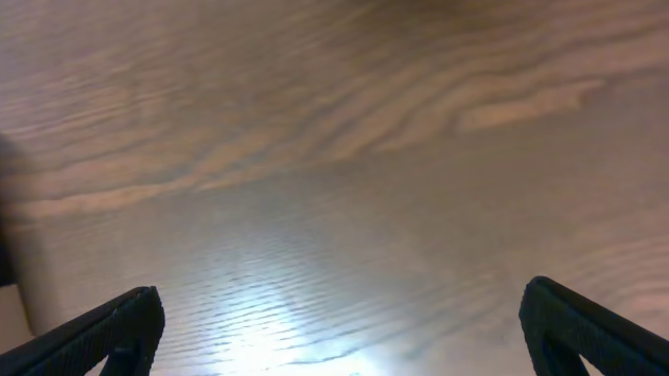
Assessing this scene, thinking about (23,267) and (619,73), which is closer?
(619,73)

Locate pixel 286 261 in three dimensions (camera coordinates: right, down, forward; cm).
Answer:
(-4.1, 6.2, 29.3)

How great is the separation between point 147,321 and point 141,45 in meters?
0.278

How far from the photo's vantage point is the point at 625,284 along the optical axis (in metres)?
0.283

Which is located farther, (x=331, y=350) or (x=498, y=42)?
(x=331, y=350)

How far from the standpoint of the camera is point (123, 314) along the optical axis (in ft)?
0.252

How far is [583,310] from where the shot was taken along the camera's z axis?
0.069 meters

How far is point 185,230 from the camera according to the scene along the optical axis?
295 mm

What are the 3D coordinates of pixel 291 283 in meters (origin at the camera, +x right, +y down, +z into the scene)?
(-0.037, 0.081, 0.294)

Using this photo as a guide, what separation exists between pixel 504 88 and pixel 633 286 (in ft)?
0.638

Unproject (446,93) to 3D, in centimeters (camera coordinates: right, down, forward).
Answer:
(9.1, -7.7, 27.9)

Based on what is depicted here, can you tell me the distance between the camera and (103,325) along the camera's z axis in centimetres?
7.0

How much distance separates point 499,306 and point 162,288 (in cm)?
28.9

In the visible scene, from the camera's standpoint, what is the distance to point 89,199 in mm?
296

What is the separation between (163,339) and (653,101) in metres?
0.454

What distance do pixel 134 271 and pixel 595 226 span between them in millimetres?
392

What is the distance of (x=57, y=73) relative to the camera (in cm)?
29.1

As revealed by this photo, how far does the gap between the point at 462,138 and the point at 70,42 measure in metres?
0.342

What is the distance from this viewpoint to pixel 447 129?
11.07 inches

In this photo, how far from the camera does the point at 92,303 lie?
0.302m
